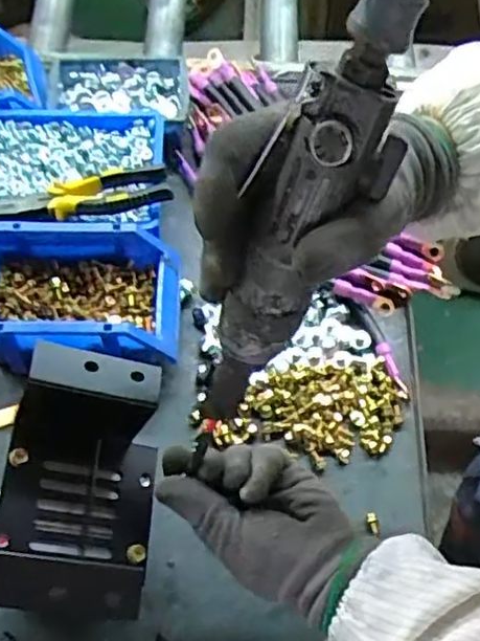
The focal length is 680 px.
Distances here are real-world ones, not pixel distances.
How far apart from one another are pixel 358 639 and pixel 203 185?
24.9cm

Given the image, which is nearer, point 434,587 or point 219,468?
point 434,587

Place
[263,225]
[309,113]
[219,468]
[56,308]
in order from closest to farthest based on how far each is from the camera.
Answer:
[309,113] → [263,225] → [219,468] → [56,308]

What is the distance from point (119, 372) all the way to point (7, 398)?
0.696 feet

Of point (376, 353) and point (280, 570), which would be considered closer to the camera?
point (280, 570)

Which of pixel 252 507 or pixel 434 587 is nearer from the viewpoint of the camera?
pixel 434 587

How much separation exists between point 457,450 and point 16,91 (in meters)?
1.06

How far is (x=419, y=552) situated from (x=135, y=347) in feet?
1.01

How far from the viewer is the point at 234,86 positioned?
75.5 centimetres

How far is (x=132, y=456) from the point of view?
18.74 inches

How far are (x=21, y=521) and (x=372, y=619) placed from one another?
22.8cm

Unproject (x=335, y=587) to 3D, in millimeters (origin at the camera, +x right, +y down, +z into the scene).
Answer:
(56, 155, 387)

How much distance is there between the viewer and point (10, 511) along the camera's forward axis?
430mm

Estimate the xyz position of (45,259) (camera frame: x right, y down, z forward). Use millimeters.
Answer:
(-177, -55, 629)

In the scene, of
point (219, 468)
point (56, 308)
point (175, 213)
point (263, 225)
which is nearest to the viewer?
point (263, 225)

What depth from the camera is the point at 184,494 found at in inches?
16.34

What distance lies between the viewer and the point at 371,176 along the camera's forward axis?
30.4 cm

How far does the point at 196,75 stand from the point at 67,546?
57.5 centimetres

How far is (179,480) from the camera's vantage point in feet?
1.39

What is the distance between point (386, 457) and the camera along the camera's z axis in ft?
1.94

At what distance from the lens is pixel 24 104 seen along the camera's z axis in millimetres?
703

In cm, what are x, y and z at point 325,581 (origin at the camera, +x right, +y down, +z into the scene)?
(5.0, 15.3, 39.0)

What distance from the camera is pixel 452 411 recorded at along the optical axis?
1402 mm
